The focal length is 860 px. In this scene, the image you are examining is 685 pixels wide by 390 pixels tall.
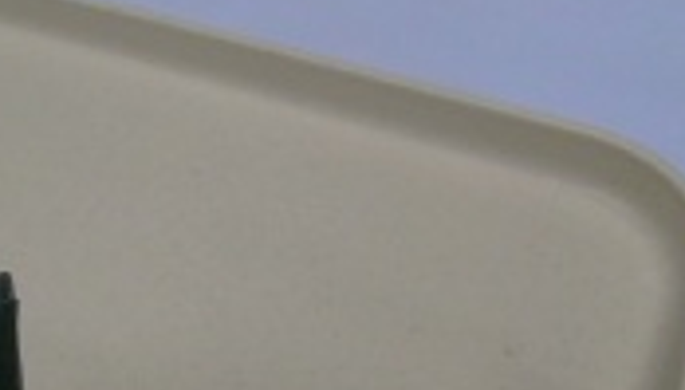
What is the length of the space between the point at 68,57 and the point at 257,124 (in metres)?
0.061

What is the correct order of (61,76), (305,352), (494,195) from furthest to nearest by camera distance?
(61,76) > (494,195) > (305,352)

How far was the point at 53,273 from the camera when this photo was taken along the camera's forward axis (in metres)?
0.181

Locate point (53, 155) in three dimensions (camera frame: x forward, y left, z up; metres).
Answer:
(0.207, 0.071, 0.009)

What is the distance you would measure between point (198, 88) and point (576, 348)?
11.6cm

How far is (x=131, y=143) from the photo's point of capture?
21.0 centimetres

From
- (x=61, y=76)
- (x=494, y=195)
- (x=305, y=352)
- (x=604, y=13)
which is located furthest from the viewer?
(x=604, y=13)

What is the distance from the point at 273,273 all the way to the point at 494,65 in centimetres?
9.1

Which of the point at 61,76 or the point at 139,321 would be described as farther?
the point at 61,76

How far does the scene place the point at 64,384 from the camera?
16.0 centimetres

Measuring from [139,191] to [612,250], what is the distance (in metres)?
0.105

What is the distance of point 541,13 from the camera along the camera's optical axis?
0.251 metres

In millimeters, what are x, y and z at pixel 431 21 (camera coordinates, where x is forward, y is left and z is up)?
(249, -24, 48)

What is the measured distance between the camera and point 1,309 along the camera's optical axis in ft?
0.267

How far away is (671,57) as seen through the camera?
0.767ft

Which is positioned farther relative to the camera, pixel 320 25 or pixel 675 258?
pixel 320 25

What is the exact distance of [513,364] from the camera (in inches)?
6.41

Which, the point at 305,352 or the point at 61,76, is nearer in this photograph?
the point at 305,352

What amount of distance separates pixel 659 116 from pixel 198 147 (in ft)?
0.371

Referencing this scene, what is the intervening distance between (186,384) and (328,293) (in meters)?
0.035

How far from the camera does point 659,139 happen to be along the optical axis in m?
0.211

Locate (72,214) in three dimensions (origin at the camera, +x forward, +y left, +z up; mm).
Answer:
(193, 62, -5)

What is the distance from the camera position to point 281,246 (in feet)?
0.608
